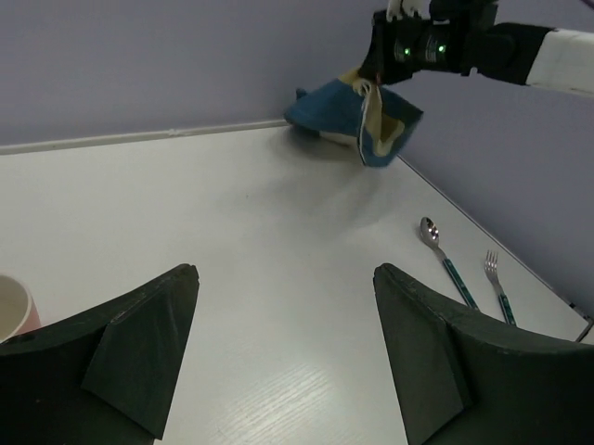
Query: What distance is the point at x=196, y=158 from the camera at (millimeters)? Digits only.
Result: 675
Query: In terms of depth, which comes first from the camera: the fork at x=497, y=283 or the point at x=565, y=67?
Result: point at x=565, y=67
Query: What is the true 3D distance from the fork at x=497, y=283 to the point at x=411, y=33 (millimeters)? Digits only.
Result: 461
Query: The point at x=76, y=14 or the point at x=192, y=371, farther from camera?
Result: point at x=76, y=14
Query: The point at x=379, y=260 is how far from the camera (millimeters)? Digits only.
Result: 622
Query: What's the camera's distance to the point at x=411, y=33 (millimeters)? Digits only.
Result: 476
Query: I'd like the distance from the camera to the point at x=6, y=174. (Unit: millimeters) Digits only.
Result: 523
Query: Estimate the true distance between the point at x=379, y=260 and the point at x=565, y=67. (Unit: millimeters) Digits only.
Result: 362
